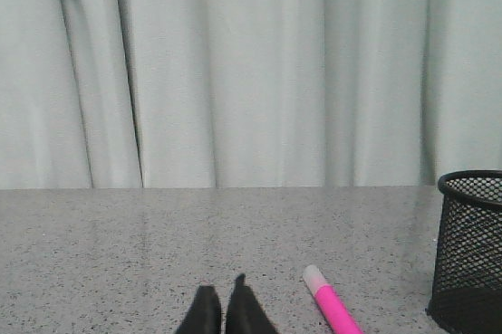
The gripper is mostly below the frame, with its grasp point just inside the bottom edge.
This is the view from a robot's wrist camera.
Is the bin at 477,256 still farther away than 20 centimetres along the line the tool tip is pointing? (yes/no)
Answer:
No.
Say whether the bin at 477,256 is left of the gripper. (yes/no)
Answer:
No.
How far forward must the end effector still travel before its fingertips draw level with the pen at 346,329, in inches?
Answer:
5 inches.
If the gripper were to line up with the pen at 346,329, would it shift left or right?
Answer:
Right.
